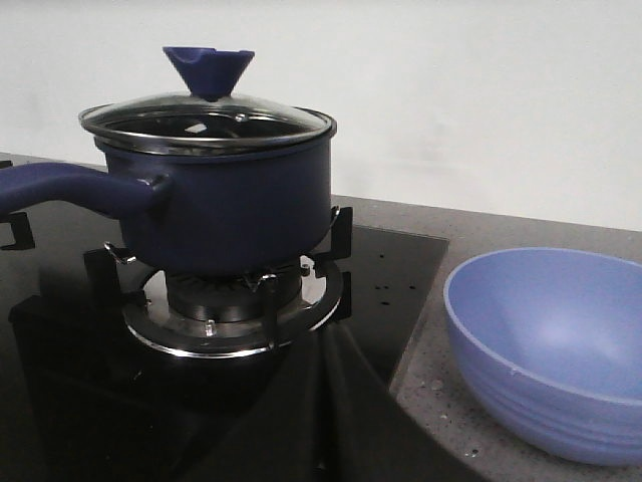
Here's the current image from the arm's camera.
Q1. Tell me if the point at <421, 389> is nearer to the camera than 7 inches. True or false?
A1. false

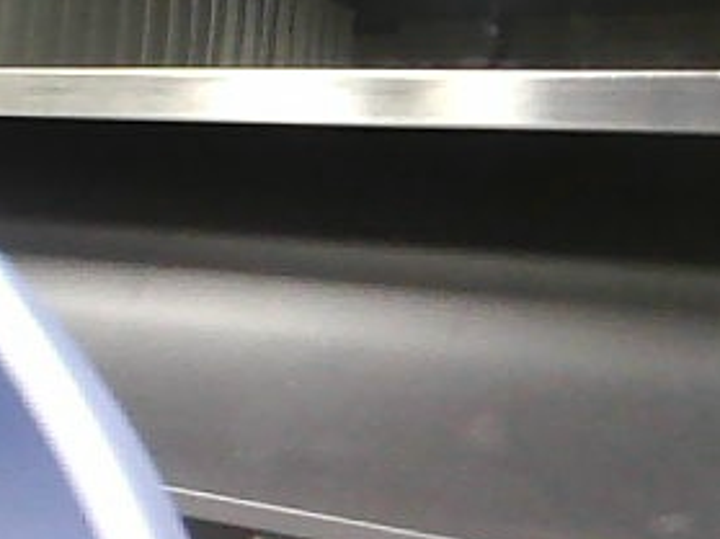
Q2. Tell me if the point at <530, 511> is nearer to the camera than 6 inches. True or false?
A2. false

